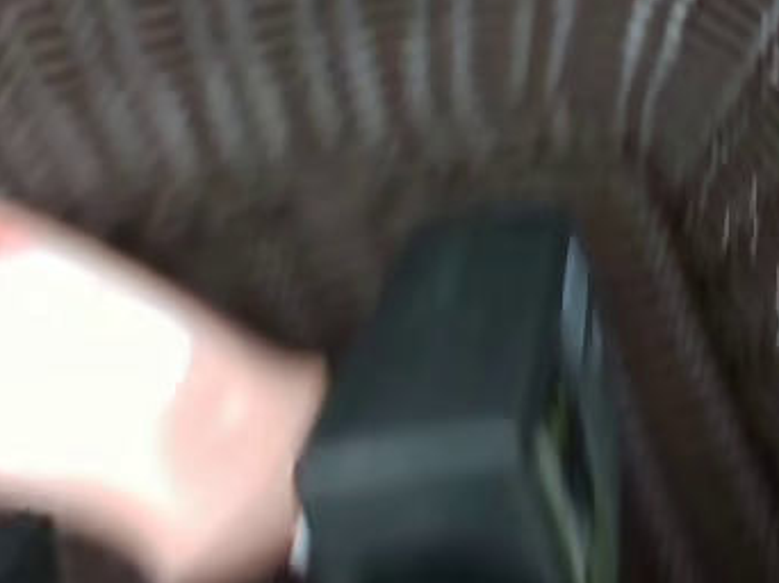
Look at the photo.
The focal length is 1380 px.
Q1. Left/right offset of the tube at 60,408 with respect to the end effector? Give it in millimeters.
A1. 90 mm to the left, approximately.

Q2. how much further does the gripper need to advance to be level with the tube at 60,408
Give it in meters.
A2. Close to 0.149 m.

